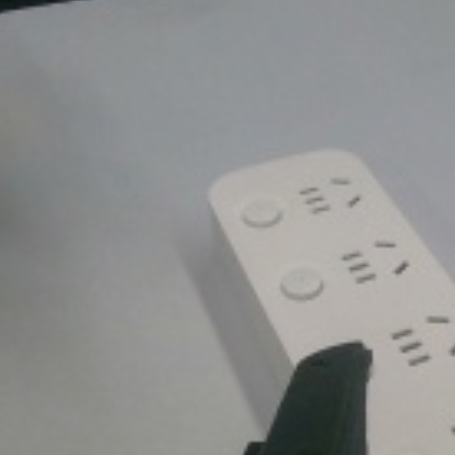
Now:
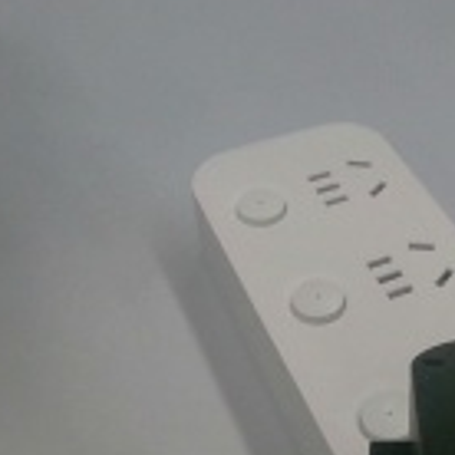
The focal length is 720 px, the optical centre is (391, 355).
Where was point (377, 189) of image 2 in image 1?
[354, 201]
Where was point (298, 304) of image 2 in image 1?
[286, 286]
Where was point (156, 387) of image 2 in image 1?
[174, 352]
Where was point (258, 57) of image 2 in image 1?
[268, 92]
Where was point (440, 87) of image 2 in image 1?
[419, 119]
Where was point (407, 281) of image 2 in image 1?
[371, 270]
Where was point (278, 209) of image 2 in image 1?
[275, 215]
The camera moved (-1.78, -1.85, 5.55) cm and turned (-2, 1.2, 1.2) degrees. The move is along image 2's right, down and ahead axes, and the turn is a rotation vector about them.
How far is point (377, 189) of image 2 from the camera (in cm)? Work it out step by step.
In image 1: (354, 201)
Lens distortion: small
Without the rotation = (354, 201) rotated by (2, -1.2, -1.2) degrees = (335, 175)
Parallax in x = 335 − 377 = -42 px
Pixels from centre = 335 − 391 = -56 px
Depth = (focal length × move right − pixels from centre × move ahead) / parallax = (720 × (-1.78) − (-56) × 5.55) / (-42) = (-1281.6 − (-310.8)) / (-42) = -970.8 / (-42) = 23.1 cm
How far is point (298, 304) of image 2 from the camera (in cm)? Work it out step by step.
In image 1: (286, 286)
Lens distortion: small
Without the rotation = (286, 286) rotated by (2, -1.2, -1.2) degrees = (268, 263)
Parallax in y = 263 − 304 = -41 px
Pixels from centre = 263 − 355 = -92 px
Depth = (focal length × move down − pixels from centre × move ahead) / parallax = (720 × (-1.85) − (-92) × 5.55) / (-41) = (-1332 − (-510.6)) / (-41) = -821.4 / (-41) = 20.0 cm
